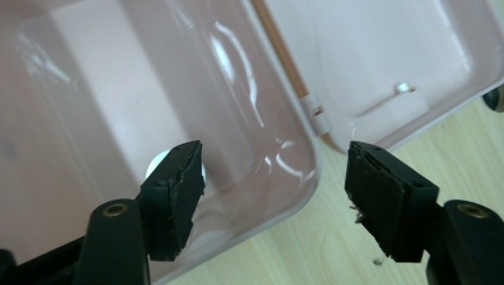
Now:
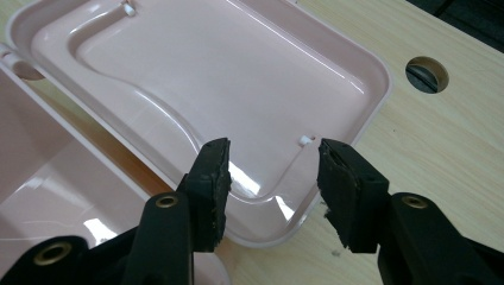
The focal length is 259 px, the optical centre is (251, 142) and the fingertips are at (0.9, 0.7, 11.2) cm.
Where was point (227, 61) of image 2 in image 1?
out of view
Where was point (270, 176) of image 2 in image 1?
[360, 103]
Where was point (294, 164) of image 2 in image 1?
[387, 103]
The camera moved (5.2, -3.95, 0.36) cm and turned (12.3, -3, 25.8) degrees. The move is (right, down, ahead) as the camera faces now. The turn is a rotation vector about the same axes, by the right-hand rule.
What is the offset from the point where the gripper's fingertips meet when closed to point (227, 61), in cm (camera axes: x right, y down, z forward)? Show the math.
Match in image 1: out of view, so can't triangulate
Estimated depth ≈ 19.7 cm
Right of the camera = (x - centre x) × depth / focal length = (227 - 251) × 19.7 / 259 = -1.8 cm
Down from the camera = (y - centre y) × depth / focal length = (61 - 142) × 19.7 / 259 = -6.2 cm
From the fingertips = (right, down, depth) - fingertips = (-1.8, -6.2, 19.7) - (0.9, 0.7, 11.2) = (-2.7, -6.9, 8.5) cm
Is that point where the fingertips would close? no
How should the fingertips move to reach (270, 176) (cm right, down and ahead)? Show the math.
Match in image 1: (360, 103)
Lens distortion: small
Corrected for the turn = (360, 103) rotated by (-12.3, 3, -25.8) degrees = (357, 111)
Shift in x = 357 - 270 = 87 px
Pixels from centre = 357 - 251 = 106 px
Depth = (focal length × move right - pixels from centre × move ahead) / shift = (259 × 5.2 - 106 × 0.36) / 87 = (1346.8 - 38.16) / 87 = 1308.64 / 87 = 15.0 cm
Right of the camera = (x - centre x) × depth / focal length = (270 - 251) × 15.0 / 259 = 1.1 cm
Down from the camera = (y - centre y) × depth / focal length = (176 - 142) × 15.0 / 259 = 2.0 cm
From the fingertips = (right, down, depth) - fingertips = (1.1, 2.0, 15.0) - (0.9, 0.7, 11.2) = (0.2, 1.3, 3.8) cm
Is that point where the fingertips would close? no
